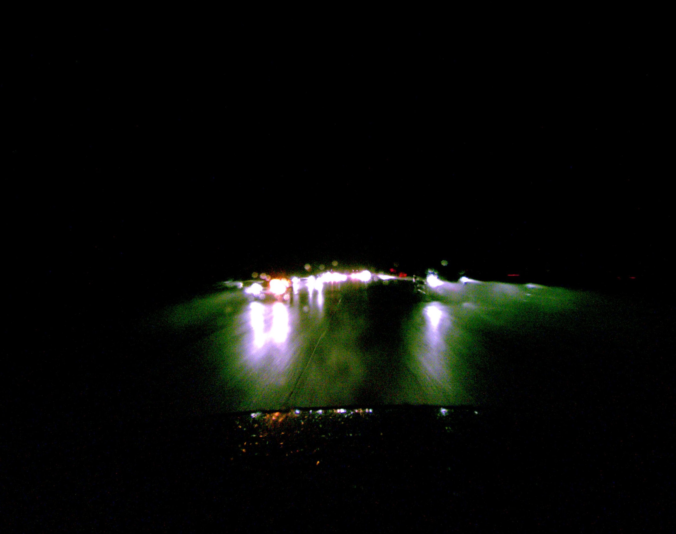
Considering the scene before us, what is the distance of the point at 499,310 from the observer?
10070mm

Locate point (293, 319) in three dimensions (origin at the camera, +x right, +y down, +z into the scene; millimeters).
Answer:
(-1674, 1971, 9914)

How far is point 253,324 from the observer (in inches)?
362

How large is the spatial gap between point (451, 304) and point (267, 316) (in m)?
8.40

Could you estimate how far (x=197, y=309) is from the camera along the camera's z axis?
14.1 m

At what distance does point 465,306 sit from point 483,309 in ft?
3.17

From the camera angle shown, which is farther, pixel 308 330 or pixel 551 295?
pixel 551 295

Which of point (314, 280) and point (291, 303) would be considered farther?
point (314, 280)

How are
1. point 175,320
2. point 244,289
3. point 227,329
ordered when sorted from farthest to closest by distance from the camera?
point 244,289 → point 175,320 → point 227,329

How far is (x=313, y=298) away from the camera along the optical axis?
1759 centimetres

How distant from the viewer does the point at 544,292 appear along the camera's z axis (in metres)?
10.1

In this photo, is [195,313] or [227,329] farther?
[195,313]

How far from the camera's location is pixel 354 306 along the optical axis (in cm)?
1294

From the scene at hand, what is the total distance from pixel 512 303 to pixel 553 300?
82.0 inches

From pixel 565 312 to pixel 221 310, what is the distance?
47.4ft

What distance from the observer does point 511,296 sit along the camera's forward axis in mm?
12319

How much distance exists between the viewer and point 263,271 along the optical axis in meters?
63.3

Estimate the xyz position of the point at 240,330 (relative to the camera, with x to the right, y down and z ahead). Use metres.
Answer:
(-3.03, 1.97, 8.29)

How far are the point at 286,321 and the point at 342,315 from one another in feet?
7.20

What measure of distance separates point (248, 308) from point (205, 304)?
420 centimetres

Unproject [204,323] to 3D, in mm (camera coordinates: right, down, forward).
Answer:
(-4919, 2083, 9844)

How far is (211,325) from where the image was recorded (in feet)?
30.6

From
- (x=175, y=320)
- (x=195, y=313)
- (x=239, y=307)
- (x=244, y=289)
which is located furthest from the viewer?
(x=244, y=289)
